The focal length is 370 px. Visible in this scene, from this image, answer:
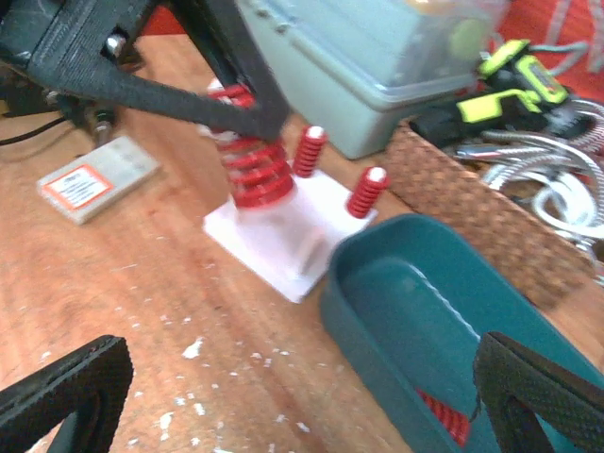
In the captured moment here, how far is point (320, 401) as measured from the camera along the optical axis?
0.28 meters

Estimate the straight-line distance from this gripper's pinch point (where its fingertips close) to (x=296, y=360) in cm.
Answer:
21.9

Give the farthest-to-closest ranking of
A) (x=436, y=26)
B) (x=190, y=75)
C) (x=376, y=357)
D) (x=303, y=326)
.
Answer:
(x=190, y=75) > (x=436, y=26) > (x=303, y=326) > (x=376, y=357)

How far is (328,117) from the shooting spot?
0.48m

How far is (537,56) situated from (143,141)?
52.4cm

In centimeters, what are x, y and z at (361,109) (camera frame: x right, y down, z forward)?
(7.5, -13.6, 43.3)

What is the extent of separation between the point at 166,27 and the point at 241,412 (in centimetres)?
63.1

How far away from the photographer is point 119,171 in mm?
352

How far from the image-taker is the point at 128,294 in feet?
0.97

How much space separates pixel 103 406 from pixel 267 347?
0.735ft

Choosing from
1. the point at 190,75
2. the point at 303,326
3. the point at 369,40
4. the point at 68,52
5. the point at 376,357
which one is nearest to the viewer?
the point at 68,52

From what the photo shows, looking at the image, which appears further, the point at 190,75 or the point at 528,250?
the point at 190,75

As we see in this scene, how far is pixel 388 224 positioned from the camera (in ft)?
1.12

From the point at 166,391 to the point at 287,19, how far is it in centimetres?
44.1

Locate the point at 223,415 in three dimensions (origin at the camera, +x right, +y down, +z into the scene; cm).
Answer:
(-5.4, 13.5, 25.8)

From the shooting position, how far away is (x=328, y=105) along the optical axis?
47.1 centimetres

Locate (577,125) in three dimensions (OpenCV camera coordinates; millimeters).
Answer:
(340, -122, 443)

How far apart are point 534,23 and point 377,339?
474mm

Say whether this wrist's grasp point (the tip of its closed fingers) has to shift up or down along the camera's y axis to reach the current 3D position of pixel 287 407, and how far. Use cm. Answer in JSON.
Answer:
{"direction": "down", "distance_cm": 10.4}

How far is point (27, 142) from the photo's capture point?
36.6 cm

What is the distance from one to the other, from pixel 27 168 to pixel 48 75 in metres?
0.32

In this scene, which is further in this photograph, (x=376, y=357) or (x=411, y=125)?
(x=411, y=125)

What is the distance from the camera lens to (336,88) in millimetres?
448

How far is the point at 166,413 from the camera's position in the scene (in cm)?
24.9

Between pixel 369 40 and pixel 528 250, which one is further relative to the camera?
pixel 369 40

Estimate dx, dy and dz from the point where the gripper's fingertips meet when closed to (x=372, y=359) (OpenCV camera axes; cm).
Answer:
(5.2, 6.4, 16.7)

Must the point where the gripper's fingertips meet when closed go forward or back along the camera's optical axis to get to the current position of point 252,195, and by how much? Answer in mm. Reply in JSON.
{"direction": "forward", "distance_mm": 51}
